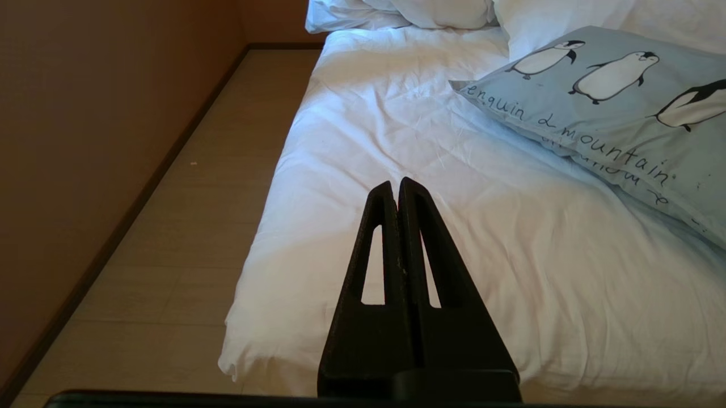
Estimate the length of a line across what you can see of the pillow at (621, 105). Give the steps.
True size ≈ 23.2 cm
Endpoints: (586, 168), (659, 40)
Size in pixels = √((659 - 586)² + (168 - 40)²) = 147 px
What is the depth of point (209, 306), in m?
1.10
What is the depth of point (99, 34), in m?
1.20
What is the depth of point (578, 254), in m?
0.47
